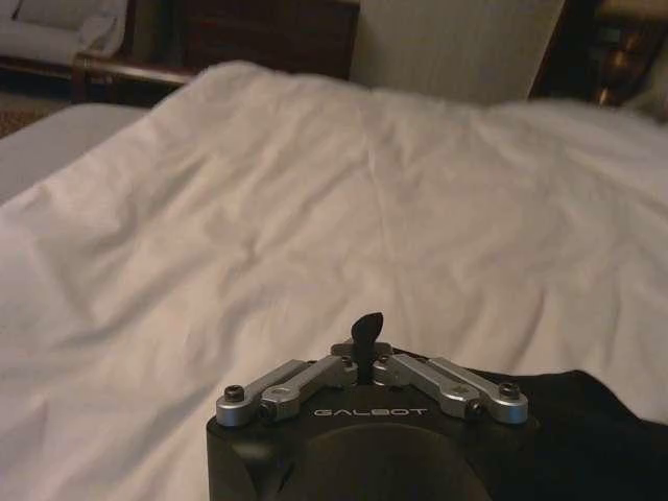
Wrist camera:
Operator: Depth reading at the point at (314, 297)? No need to be exact.
Robot: The camera sees the point at (314, 297) at a depth of 17 inches.
Operator: If I'm looking through this camera, how far away is the point at (204, 17)? No need to be exact.
Robot: The distance from the camera to the point at (204, 17) is 102 inches.
Operator: Between the point at (520, 346) and the point at (114, 49), which is nearer the lens?
Robot: Of the point at (114, 49) and the point at (520, 346), nearest the camera position is the point at (520, 346).
